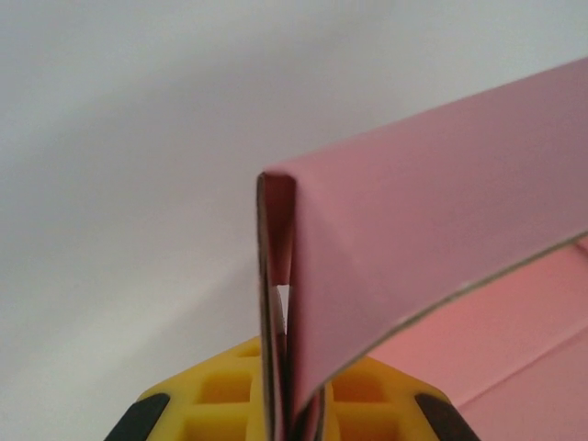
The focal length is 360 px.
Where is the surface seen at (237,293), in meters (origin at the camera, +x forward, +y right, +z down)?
(0.240, -0.035, 0.049)

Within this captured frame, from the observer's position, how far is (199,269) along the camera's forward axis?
24.0 centimetres

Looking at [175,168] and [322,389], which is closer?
[322,389]

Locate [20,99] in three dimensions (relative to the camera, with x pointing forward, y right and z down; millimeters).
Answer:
(241, -183, -82)

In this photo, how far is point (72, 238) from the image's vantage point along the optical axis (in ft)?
0.773

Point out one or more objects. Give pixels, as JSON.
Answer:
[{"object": "doubled card wall", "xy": [280, 303]}]

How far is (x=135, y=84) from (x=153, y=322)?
0.531ft

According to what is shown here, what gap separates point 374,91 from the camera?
0.260m

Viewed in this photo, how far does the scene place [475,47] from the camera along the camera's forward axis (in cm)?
27.0

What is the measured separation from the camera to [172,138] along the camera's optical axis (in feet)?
0.809

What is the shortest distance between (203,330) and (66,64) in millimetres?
204

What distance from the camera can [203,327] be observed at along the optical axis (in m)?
0.237

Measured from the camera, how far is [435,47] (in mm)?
267

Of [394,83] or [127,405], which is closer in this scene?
[127,405]

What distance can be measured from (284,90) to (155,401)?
23.1 centimetres

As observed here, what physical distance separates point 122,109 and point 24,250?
4.44 inches

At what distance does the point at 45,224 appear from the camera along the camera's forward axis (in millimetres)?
235
